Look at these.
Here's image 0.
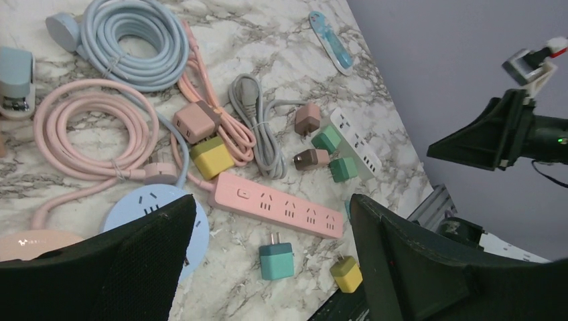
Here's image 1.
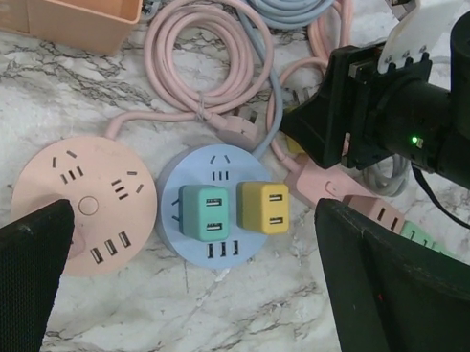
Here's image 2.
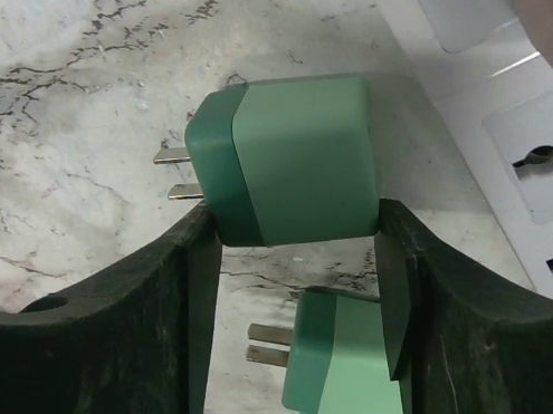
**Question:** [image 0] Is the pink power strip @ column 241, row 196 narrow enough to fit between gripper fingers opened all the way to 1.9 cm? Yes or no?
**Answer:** no

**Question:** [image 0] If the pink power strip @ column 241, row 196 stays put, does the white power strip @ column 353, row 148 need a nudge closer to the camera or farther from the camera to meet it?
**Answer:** closer

